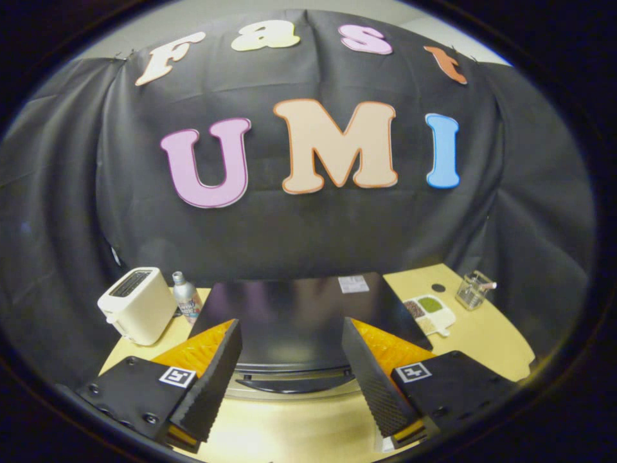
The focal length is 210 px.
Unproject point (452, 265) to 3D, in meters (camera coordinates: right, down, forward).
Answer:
(0.615, 0.154, 0.734)

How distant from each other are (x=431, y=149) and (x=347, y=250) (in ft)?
1.584

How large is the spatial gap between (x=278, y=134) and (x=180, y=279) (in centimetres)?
48.8

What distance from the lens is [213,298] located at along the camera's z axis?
30.6 centimetres

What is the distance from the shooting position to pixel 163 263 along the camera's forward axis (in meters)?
0.631

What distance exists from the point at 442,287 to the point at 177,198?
36.29 inches

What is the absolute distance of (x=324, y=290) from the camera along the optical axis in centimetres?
32.7

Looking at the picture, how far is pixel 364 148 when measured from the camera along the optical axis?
21.35 inches

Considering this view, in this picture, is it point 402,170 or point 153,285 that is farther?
point 402,170

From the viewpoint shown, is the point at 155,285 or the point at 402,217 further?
the point at 402,217

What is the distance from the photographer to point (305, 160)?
545 millimetres

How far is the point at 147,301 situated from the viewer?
1.219 ft

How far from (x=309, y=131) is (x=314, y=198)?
22.0 centimetres

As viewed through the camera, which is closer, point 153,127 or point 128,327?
point 128,327

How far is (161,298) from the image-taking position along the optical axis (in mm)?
438

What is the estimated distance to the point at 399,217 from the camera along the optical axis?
2.089 ft

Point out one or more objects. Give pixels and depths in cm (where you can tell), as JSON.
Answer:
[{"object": "light wooden table", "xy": [288, 431]}, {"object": "black toaster oven", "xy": [295, 321], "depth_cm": 25.6}, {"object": "white divided dish", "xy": [430, 312], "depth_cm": 45.6}, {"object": "clear glass cup", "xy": [473, 289]}, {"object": "white slot toaster", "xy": [137, 305], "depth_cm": 33.1}, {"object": "small metal bottle", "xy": [187, 299], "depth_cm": 39.4}]

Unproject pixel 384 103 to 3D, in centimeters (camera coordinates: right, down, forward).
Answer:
(23.5, -44.5, 49.1)
